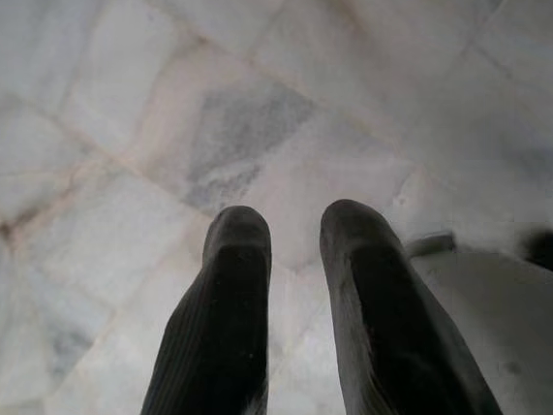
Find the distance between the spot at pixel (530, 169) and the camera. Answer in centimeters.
58.3
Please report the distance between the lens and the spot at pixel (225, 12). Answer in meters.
0.626
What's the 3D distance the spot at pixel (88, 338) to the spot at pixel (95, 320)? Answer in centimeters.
3.7
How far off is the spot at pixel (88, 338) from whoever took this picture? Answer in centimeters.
69.4
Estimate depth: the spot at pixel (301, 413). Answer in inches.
25.4
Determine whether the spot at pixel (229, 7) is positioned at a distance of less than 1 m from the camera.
yes
